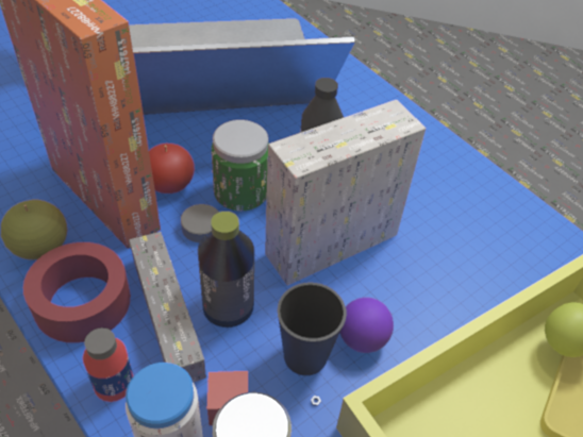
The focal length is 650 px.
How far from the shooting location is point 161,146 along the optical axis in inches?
36.22

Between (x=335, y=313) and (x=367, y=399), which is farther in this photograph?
(x=335, y=313)

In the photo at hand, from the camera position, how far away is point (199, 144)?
1.022m

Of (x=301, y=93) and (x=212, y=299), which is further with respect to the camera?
(x=301, y=93)

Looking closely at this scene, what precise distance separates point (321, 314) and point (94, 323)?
0.264m

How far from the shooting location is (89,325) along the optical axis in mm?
767

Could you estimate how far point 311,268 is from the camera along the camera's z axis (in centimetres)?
85.4

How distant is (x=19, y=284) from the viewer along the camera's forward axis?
2.744ft

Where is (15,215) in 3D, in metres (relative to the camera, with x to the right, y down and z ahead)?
(-0.338, -0.004, 0.819)

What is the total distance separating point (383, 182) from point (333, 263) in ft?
0.466

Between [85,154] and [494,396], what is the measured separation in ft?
1.879

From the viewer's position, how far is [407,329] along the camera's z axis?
81.8 cm

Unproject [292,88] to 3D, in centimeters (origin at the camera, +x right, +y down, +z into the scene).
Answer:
(0.1, -20.6, 102.8)

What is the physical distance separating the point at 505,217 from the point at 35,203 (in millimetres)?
651

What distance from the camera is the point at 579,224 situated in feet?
7.329

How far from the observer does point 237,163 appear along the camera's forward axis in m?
0.862
